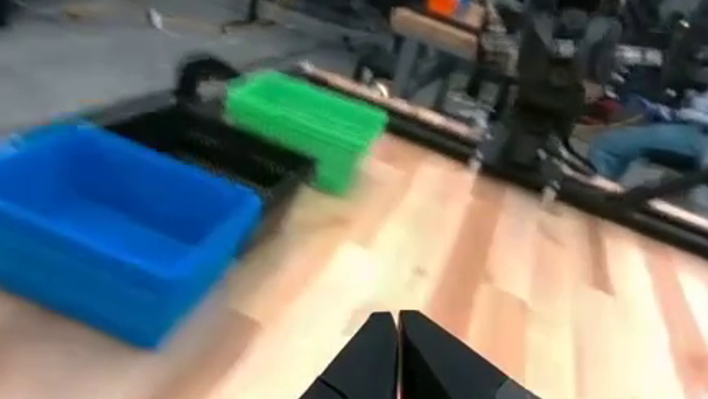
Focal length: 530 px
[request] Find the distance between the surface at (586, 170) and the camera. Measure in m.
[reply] Somewhere near 0.78 metres.
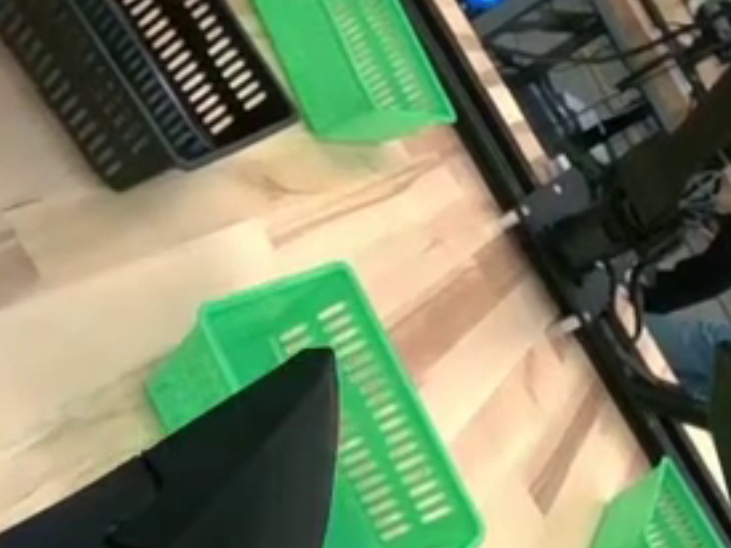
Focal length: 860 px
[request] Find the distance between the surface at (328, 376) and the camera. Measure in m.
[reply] Somewhere near 0.10 metres.
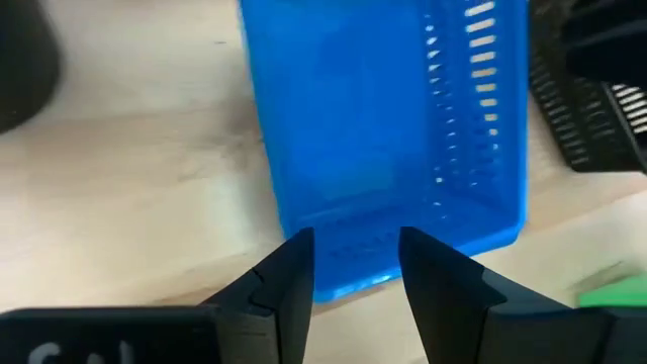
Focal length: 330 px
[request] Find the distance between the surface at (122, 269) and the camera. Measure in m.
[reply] Somewhere near 0.16 metres.
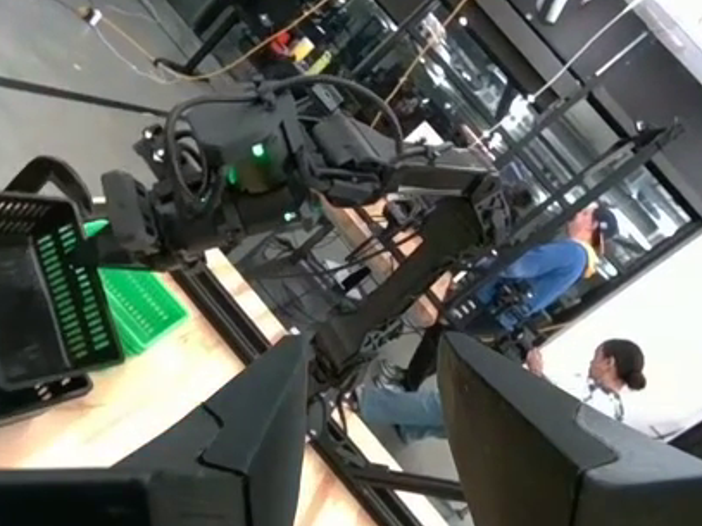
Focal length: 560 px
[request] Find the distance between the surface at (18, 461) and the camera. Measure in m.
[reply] Somewhere near 0.44 metres.
